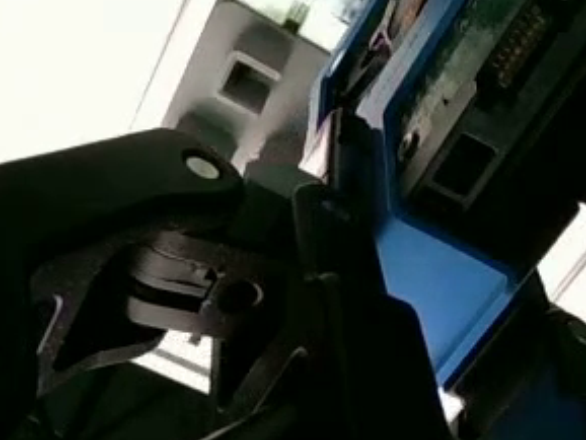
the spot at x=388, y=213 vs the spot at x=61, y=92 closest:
The spot at x=388, y=213
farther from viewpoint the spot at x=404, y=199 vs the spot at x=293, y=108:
The spot at x=293, y=108
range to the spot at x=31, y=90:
50.0 centimeters
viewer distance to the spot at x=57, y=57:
48.8 centimeters
